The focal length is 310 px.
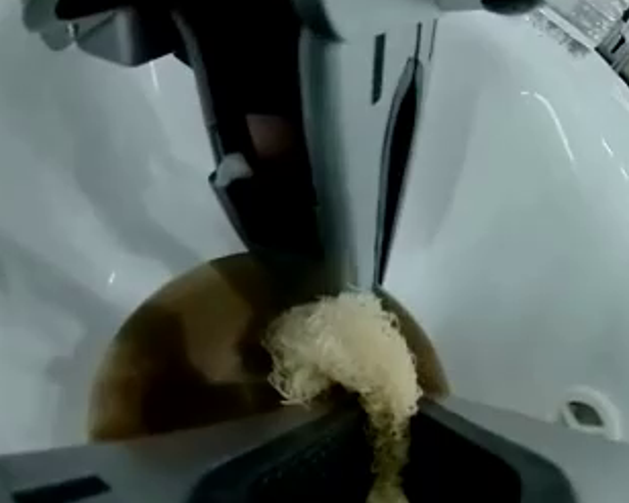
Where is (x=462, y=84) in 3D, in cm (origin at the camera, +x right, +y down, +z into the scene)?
(7.8, -9.4, 14.4)

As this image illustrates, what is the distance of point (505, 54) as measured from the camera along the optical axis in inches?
5.58

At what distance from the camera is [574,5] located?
129mm

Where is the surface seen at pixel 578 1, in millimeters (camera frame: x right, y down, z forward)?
(172, -178, 125)

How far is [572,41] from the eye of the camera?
151 mm

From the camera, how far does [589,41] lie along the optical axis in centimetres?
14.3

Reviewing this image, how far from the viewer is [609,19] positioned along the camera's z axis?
119 mm

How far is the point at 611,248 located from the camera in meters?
0.095

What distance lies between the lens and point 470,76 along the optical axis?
0.143 metres

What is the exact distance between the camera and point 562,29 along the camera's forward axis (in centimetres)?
15.0

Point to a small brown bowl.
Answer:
(170, 367)
